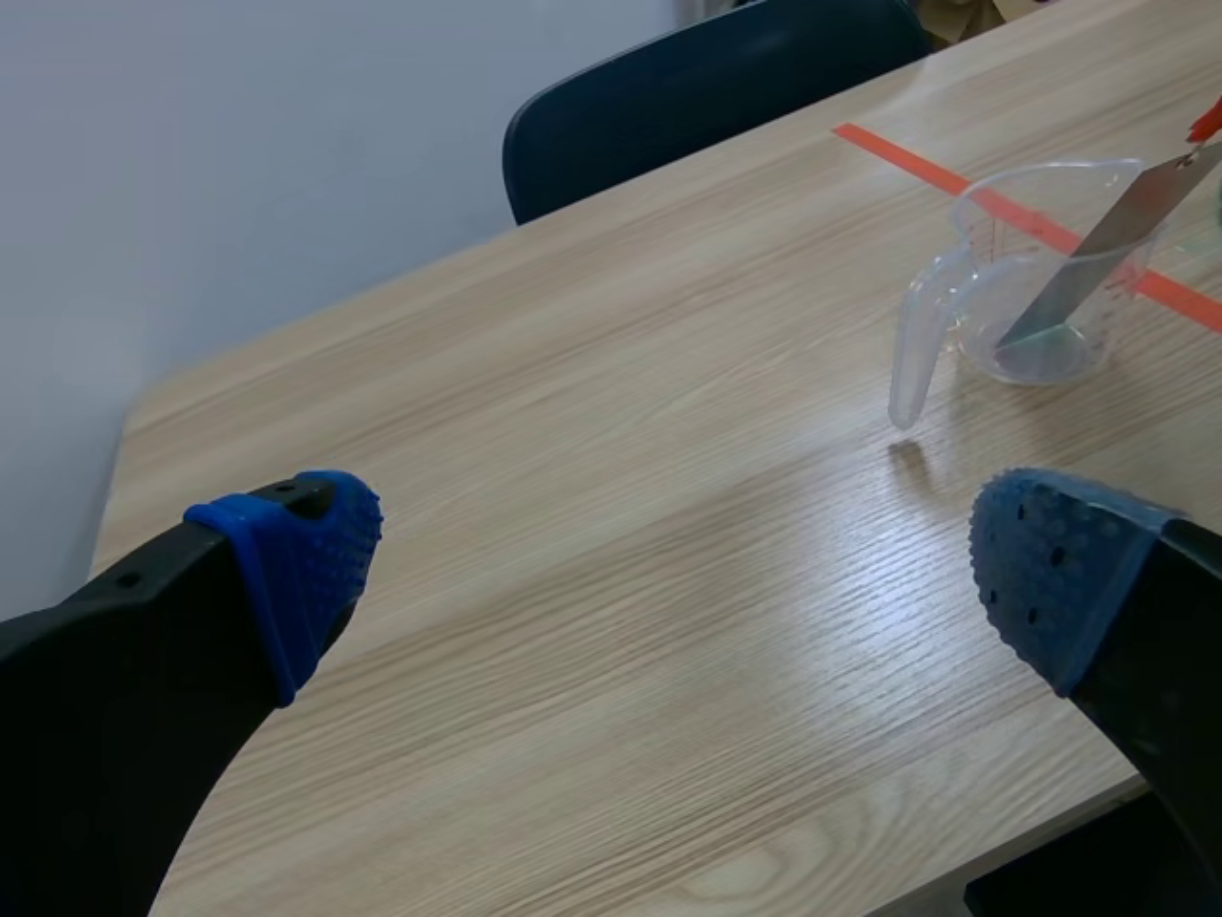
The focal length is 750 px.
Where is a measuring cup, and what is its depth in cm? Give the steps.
Pixel: (1020, 220)
Opposite edges: (984, 180), (1044, 383)
Apparent size = √((1044 - 984)² + (383 - 180)²) = 212 px
True size ≈ 11.2 cm
Depth = focal length × true size / apparent size = 750 × 11.2 / 212 = 39.6 cm
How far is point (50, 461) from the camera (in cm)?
58.9
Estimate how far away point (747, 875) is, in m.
0.281
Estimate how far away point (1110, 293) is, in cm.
35.0
